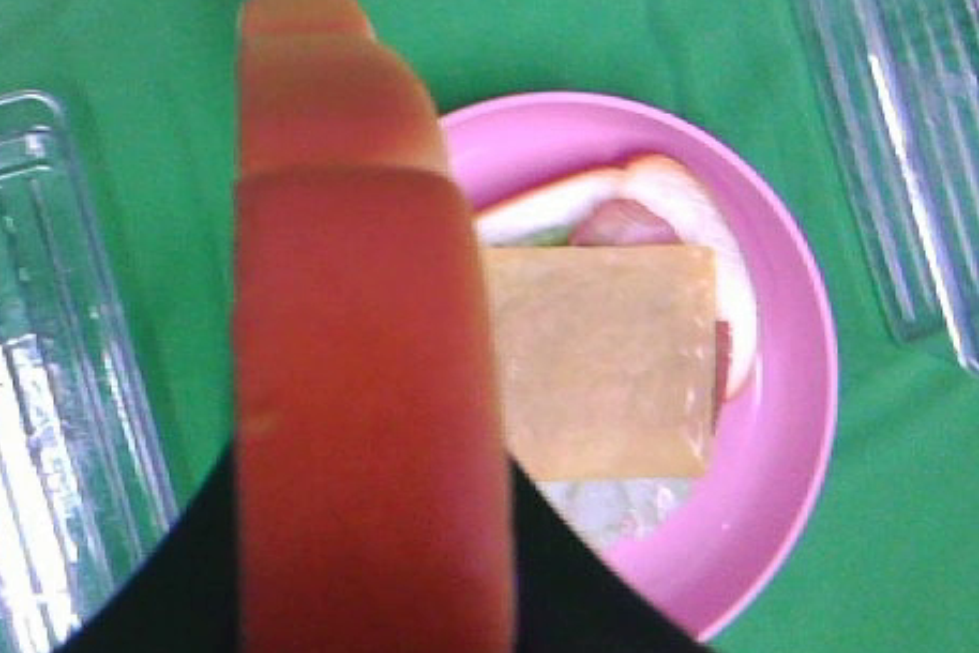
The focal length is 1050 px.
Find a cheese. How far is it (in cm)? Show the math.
Pixel: (603, 326)
Endpoints: (598, 248), (605, 479)
Apparent size = √((605 − 598)² + (479 − 248)²) = 231 px
True size ≈ 8.0 cm
Distance from the camera = focal length × true size ÷ apparent size = 1050 × 8.0 ÷ 231 = 36.4 cm
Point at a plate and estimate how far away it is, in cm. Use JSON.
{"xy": [708, 562], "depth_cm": 38.9}
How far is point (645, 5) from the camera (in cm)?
40.5
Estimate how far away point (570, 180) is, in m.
0.374
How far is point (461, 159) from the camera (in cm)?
37.3
